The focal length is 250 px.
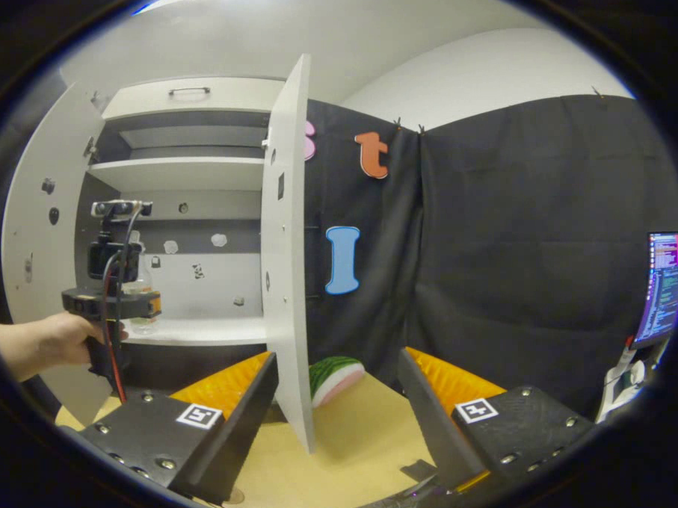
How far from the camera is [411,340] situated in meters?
1.170

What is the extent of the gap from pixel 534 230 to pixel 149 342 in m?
1.294

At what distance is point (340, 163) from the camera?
0.982 m

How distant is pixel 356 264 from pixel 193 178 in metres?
0.741

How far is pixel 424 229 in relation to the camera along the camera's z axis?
117.4 centimetres

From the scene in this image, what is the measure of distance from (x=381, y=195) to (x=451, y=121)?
2.460 feet

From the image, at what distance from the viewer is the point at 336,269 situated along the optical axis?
0.980 m

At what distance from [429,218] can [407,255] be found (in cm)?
25.1

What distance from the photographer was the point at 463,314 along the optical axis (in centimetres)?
96.0

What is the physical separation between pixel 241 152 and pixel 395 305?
101.6 centimetres

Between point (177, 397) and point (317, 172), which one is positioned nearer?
point (177, 397)

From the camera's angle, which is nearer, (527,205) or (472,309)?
(527,205)

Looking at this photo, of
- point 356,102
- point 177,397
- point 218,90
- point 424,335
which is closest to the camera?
point 177,397

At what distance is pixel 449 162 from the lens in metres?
1.055

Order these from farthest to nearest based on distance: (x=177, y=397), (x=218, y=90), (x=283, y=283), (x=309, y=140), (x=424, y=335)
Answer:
(x=424, y=335) → (x=309, y=140) → (x=218, y=90) → (x=283, y=283) → (x=177, y=397)

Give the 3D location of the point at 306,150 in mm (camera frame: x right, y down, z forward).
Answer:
(-130, -487, 897)

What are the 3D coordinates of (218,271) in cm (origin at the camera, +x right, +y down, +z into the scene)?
(-36.4, 6.0, 65.6)

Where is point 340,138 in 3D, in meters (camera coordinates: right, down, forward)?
(0.010, -0.603, 0.981)

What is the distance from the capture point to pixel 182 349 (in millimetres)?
614

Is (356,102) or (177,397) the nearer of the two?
(177,397)

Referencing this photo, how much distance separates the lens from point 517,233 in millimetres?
777

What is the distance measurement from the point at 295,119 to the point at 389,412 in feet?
2.943

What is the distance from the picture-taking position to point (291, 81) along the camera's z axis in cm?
31.4
